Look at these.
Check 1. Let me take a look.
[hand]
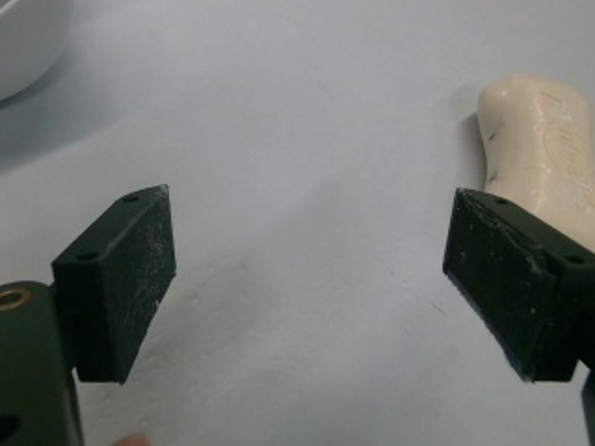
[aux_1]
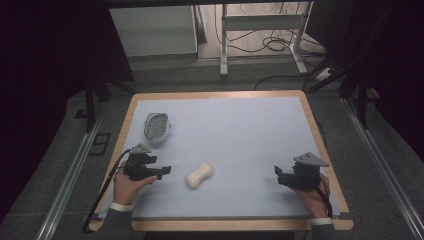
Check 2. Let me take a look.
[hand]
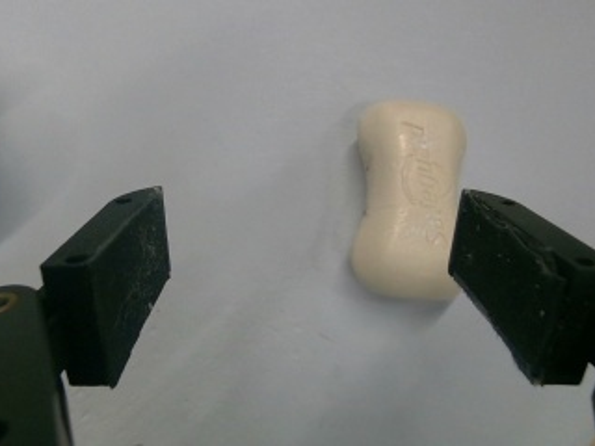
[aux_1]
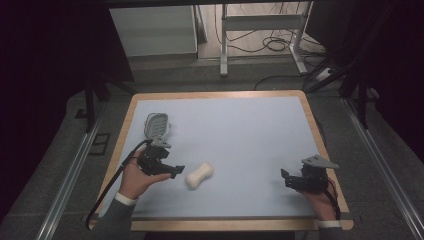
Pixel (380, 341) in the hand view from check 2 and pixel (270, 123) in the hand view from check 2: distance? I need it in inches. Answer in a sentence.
It comes to 4.7 in.
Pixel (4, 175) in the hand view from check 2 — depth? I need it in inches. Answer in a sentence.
The camera is 7.3 in from pixel (4, 175) in the hand view from check 2.
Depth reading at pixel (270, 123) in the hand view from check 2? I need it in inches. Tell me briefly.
Maybe 8.2 in.
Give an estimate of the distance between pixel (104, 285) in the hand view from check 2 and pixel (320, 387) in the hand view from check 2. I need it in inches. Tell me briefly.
About 4.8 in.
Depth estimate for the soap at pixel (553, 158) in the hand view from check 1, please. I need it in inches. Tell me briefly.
Looks like 6.1 in.
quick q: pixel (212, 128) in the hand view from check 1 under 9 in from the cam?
Yes
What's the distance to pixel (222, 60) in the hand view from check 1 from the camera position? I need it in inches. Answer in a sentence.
The camera is 7.2 in from pixel (222, 60) in the hand view from check 1.
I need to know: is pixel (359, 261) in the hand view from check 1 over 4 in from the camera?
Yes
